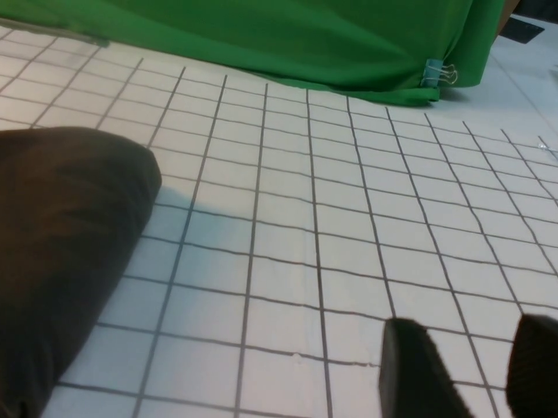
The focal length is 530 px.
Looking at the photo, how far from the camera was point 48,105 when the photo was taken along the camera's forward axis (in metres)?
0.488

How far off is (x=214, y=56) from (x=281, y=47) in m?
0.082

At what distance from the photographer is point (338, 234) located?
15.89 inches

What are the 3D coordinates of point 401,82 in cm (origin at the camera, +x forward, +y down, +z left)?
(65.5, -15.6, -15.1)

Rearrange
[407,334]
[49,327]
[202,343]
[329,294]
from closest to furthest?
[407,334] → [49,327] → [202,343] → [329,294]

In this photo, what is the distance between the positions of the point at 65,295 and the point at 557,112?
729 millimetres

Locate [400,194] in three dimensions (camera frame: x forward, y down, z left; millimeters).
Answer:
(473, -13, -108)

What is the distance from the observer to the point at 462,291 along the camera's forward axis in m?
0.374

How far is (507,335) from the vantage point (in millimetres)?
344

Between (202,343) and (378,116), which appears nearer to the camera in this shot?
(202,343)

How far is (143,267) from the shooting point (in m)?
0.332

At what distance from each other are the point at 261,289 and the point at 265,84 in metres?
0.358

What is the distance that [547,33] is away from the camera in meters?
1.198

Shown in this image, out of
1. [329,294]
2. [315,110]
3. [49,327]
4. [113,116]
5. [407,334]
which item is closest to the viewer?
[407,334]

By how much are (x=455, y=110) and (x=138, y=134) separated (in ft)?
1.358

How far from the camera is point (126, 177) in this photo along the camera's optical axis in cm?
32.1

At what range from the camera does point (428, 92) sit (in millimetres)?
652

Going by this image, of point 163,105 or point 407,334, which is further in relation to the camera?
point 163,105

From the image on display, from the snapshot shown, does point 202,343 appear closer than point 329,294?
Yes

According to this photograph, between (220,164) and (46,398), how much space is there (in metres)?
0.265

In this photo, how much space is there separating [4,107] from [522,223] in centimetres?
47.1

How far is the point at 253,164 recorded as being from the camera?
0.468m

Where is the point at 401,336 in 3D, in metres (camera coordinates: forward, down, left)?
(0.099, 0.024, -0.023)
